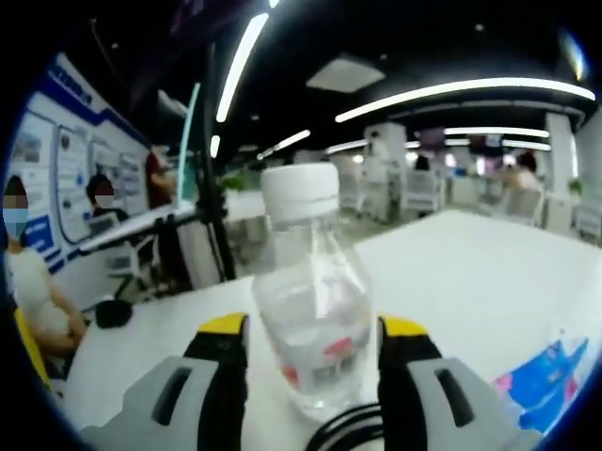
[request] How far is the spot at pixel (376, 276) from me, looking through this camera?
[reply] 31.9 centimetres
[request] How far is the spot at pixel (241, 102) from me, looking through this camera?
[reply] 320.3 centimetres
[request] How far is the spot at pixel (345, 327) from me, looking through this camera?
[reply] 7.7 centimetres
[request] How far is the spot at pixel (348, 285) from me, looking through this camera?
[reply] 8.1 centimetres
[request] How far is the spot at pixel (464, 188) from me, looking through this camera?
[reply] 357.7 centimetres
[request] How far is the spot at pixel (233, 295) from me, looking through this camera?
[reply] 30.2 centimetres
